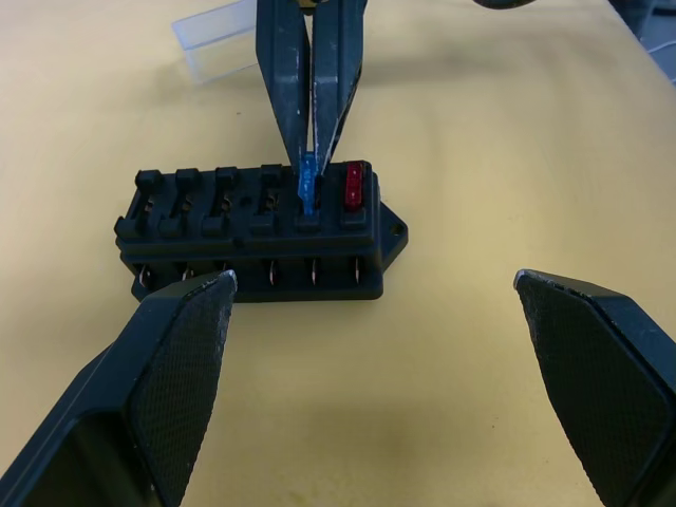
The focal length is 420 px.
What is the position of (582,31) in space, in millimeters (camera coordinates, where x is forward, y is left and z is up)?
(251, -149, 135)

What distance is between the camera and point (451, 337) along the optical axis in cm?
14.5

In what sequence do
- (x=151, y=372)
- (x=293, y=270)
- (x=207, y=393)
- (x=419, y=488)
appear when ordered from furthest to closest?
(x=293, y=270), (x=419, y=488), (x=207, y=393), (x=151, y=372)

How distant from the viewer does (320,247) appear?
0.146m

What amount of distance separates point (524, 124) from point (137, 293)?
193 millimetres

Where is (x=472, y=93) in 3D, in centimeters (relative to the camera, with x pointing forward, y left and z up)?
(22.1, -7.2, 8.5)

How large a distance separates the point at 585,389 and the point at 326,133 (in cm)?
10.7

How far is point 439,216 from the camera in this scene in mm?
175

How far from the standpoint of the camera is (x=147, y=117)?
24.1 cm

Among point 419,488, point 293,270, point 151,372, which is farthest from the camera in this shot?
point 293,270

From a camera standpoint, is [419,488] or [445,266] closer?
[419,488]

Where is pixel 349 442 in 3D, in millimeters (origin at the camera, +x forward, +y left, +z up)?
(131, -3, -60)

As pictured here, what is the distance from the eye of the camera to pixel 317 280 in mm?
155

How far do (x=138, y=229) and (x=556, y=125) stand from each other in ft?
0.642

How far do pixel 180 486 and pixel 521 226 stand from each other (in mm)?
150

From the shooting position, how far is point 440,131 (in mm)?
204

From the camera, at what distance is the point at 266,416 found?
5.35 inches

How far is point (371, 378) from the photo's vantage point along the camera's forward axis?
14.1 centimetres

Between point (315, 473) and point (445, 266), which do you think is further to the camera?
point (445, 266)

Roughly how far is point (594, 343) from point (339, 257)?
90 mm

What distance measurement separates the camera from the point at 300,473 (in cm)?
12.7

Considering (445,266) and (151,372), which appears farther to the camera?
(445,266)

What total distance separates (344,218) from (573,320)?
80 millimetres
